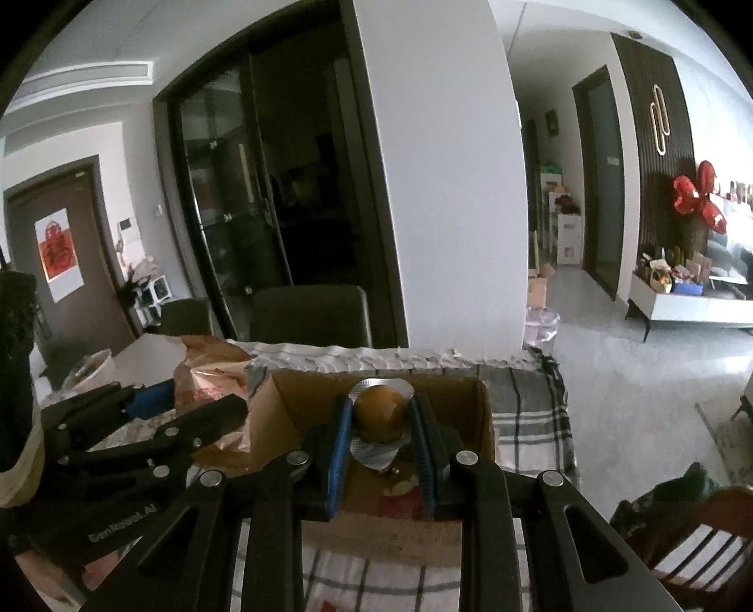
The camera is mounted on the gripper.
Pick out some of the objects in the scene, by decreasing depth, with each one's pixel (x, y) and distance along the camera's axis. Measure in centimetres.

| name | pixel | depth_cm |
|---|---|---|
| white storage drawer | [570, 227] | 261.7 |
| cardboard box | [537, 284] | 155.3 |
| trash can | [541, 324] | 144.5 |
| dark chair | [179, 317] | 86.5 |
| dark chair | [323, 315] | 70.1 |
| cardboard box | [287, 404] | 33.2 |

